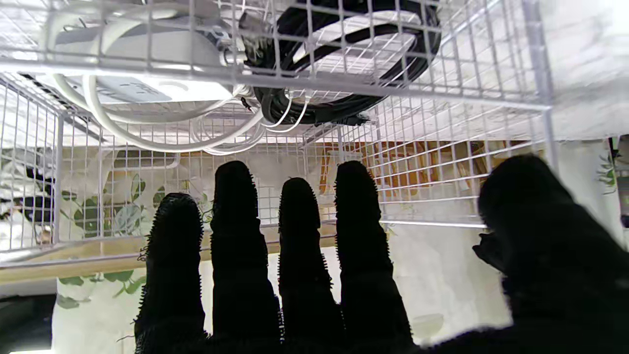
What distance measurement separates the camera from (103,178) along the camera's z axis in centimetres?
70.9

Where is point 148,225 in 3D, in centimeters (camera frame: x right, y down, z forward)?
(-42.6, 12.5, 71.9)

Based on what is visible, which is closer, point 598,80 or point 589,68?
point 589,68

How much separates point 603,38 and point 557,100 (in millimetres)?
204

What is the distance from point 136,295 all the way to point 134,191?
27.2 centimetres

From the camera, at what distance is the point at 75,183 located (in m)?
0.693

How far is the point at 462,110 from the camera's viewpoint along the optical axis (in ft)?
1.448

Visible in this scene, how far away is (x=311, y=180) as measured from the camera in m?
0.839

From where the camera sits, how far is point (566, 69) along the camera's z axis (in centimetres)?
31.1

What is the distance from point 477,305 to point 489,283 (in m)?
0.093

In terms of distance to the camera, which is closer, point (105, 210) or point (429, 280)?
point (105, 210)

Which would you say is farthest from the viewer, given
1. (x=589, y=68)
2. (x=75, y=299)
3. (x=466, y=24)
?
(x=75, y=299)

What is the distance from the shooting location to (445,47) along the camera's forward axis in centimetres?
24.8

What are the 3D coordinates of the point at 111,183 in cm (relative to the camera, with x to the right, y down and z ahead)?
(-52.3, 1.1, 71.5)

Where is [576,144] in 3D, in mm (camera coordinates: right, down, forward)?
(1161, -151, 1138)

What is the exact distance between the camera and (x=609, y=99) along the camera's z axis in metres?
0.426

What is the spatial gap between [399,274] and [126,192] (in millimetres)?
826

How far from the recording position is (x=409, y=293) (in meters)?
0.830

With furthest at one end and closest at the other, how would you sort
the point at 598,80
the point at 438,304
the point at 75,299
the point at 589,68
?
1. the point at 438,304
2. the point at 75,299
3. the point at 598,80
4. the point at 589,68

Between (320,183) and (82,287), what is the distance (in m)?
0.682

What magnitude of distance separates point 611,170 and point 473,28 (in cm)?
141.4

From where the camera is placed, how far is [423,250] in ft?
2.873

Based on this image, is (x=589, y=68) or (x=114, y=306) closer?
(x=589, y=68)
